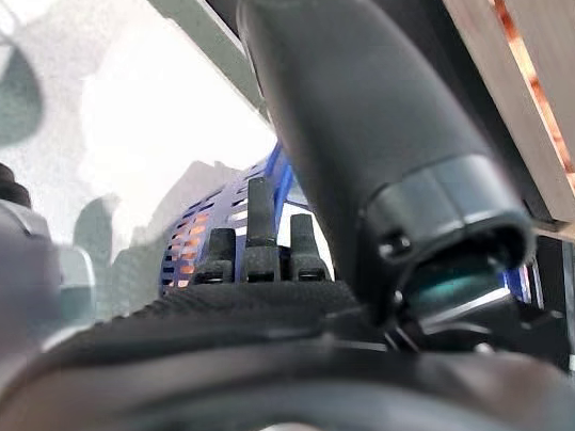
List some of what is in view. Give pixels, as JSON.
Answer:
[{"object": "blue mesh", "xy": [189, 249]}]

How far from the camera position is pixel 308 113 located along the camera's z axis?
0.209 ft

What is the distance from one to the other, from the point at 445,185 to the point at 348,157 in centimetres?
1.7

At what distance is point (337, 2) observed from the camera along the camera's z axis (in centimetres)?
7.1

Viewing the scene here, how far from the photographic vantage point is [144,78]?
0.478 metres

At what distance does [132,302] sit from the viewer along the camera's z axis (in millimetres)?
448

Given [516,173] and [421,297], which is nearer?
[421,297]

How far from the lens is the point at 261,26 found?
3.05 inches

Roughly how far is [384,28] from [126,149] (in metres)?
0.465

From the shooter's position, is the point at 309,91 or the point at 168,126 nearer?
the point at 309,91

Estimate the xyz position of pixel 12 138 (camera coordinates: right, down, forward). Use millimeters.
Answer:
(-323, -92, 381)

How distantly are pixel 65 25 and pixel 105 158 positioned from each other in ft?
0.604

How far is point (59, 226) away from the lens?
0.404 metres

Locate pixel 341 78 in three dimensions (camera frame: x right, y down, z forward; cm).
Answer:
(1.1, -2.7, 6.1)

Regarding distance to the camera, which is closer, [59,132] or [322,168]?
[322,168]

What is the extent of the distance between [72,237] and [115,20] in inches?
12.41

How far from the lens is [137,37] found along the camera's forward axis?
1.560 feet

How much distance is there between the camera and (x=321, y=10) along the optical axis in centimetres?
7.0
